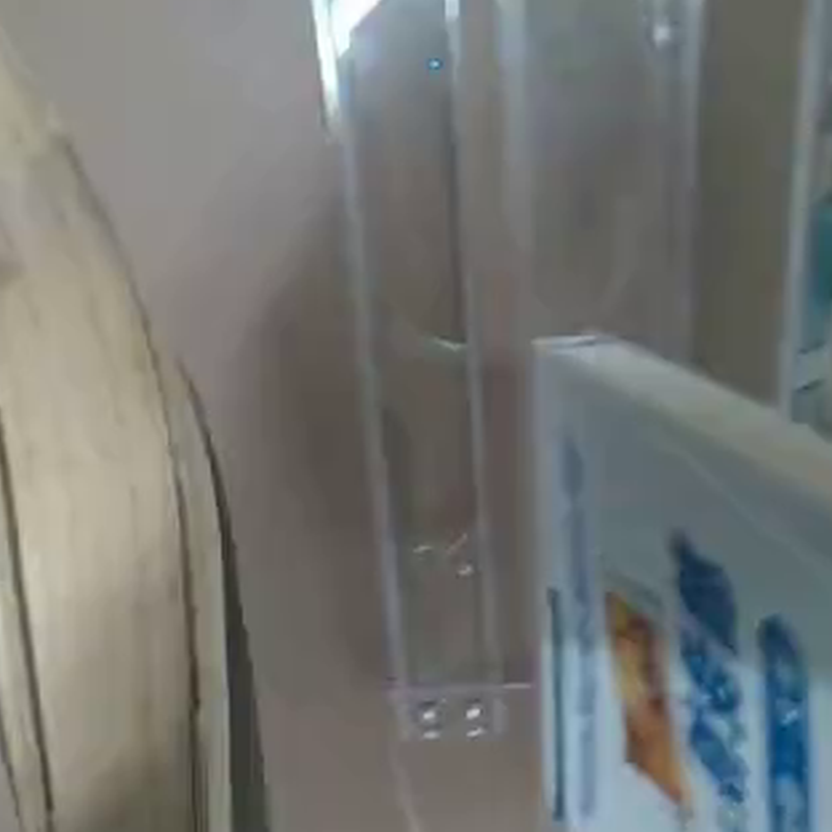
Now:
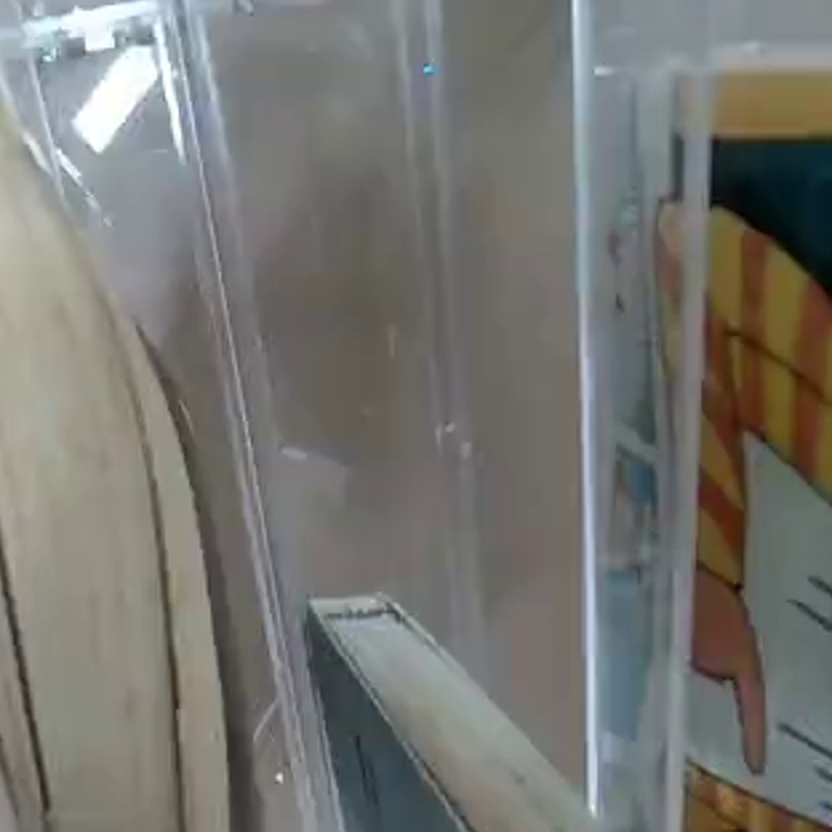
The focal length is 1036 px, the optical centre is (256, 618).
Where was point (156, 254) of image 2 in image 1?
[408, 79]
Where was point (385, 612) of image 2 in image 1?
[597, 342]
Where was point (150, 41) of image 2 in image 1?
out of view
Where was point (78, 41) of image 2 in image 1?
out of view
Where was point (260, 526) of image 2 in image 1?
[473, 333]
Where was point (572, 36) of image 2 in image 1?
out of view
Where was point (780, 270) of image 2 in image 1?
out of view
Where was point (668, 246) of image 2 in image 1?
out of view
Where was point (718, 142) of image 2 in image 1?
out of view
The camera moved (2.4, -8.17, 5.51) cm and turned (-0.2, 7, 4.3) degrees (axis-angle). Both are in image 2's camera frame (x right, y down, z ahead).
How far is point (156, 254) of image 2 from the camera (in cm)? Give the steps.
Match in image 1: (408, 79)
Lens distortion: small
With the camera's turn undone = (408, 79) rotated by (0.2, -7, -4.3) degrees = (240, 74)
Parallax in y = 74 - 254 = -180 px
Pixels from centre = 74 - 618 = -544 px
Depth = (focal length · move down - pixels from centre · move ahead) / parallax = (1036 · (-8.17) - (-544) · 5.51) / (-180) = (-8464.12 - (-2997.44)) / (-180) = -5466.68 / (-180) = 30.4 cm
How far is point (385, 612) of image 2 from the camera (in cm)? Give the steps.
Match in image 1: (597, 342)
Lens distortion: small
With the camera's turn undone = (597, 342) rotated by (0.2, -7, -4.3) degrees = (441, 327)
Parallax in y = 327 - 612 = -285 px
Pixels from centre = 327 - 618 = -291 px
Depth = (focal length · move down - pixels from centre · move ahead) / parallax = (1036 · (-8.17) - (-291) · 5.51) / (-285) = (-8464.12 - (-1603.41)) / (-285) = -6860.71 / (-285) = 24.1 cm
